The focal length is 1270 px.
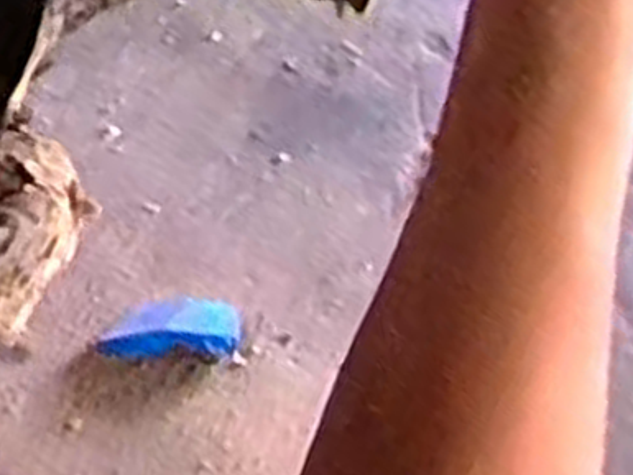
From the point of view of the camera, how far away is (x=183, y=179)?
3.567 ft

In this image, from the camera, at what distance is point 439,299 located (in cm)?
29.1

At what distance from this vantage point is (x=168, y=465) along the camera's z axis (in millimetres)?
898

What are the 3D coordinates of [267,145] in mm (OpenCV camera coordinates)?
(-42, -79, 1085)

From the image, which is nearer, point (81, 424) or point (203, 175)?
point (81, 424)

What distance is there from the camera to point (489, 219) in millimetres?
282

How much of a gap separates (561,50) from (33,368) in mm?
750

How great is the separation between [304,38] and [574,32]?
882mm

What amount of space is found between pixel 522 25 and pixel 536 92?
14 mm

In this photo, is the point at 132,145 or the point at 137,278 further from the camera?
the point at 132,145

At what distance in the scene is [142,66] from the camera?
116.9 cm

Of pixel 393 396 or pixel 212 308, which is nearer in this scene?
pixel 393 396

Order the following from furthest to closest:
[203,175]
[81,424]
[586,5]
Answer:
[203,175], [81,424], [586,5]

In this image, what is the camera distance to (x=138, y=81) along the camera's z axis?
1.160 meters

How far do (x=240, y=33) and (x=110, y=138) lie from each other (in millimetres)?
157

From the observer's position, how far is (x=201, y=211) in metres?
1.064

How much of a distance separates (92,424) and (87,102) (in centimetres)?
34.1

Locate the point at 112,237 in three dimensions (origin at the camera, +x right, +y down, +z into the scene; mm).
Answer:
(-167, 0, 1032)

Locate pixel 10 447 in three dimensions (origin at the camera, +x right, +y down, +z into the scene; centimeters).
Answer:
(-22.2, 15.3, 91.5)

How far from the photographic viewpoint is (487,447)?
0.925 feet

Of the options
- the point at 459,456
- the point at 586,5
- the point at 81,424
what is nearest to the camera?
the point at 586,5

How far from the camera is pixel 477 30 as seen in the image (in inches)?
10.74

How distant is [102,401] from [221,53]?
0.372 meters
